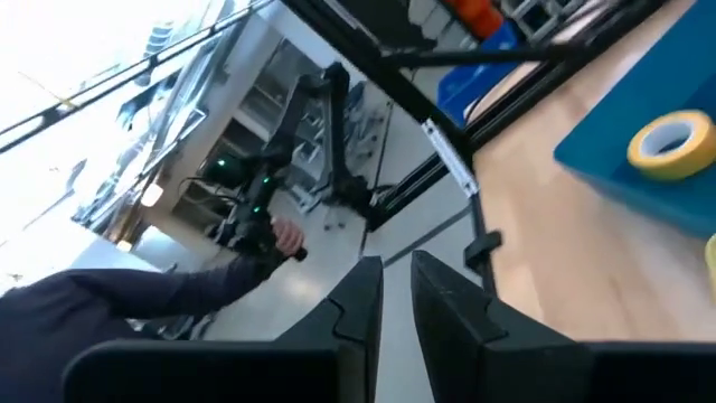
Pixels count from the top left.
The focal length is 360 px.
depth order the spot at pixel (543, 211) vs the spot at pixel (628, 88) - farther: The spot at pixel (543, 211).
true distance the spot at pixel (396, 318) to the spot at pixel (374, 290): 195.2 cm.
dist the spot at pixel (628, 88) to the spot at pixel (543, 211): 15.5 cm.
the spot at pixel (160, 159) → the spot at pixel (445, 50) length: 414.5 cm.
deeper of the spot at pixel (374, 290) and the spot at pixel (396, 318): The spot at pixel (396, 318).
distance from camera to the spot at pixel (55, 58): 278.5 cm.
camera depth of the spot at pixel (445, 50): 56.5 cm.
